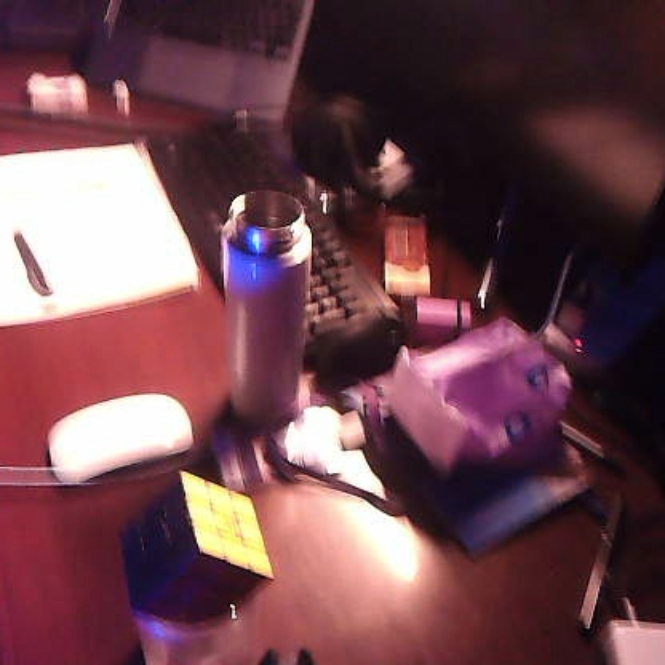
<question>As a shutter curtain closes across the frame starting from the left, which is hidden last, the white mouse near x=109, y=435 or the tall bottle near x=266, y=235?</question>
<answer>the tall bottle</answer>
<question>If someone at the camera is told to take the rightmost of the two, which do they pick, the tall bottle near x=266, y=235 or the white mouse near x=109, y=435?</question>
<answer>the tall bottle</answer>
